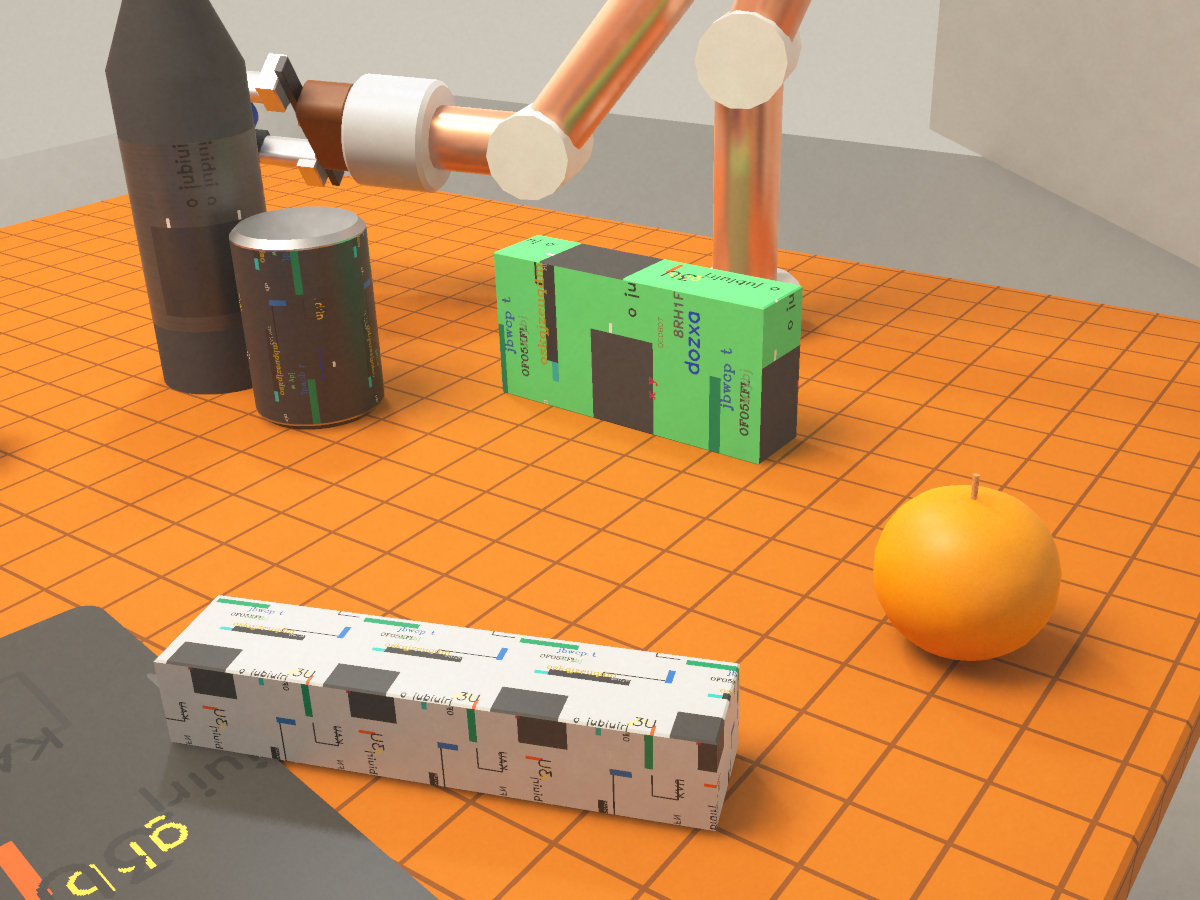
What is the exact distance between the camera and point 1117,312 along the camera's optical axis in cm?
85.5

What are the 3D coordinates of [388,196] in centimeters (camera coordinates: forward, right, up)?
(117.7, -19.4, 23.3)

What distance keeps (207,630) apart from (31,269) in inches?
25.50

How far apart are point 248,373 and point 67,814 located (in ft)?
1.234

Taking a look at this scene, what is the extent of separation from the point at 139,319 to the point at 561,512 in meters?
0.422

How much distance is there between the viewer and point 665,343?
674mm

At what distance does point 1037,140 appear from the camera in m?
4.278

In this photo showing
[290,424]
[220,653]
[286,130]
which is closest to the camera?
[220,653]

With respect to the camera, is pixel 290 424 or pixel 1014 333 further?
pixel 1014 333

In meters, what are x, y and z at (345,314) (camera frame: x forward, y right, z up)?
(0.700, -0.139, 0.074)

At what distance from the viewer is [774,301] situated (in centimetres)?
63.7

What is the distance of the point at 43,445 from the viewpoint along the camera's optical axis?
713 millimetres

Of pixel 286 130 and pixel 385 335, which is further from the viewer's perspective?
pixel 286 130

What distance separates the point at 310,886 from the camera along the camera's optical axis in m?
0.407

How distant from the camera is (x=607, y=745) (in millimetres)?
419

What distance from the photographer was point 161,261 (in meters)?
0.739

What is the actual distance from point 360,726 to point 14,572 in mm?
240
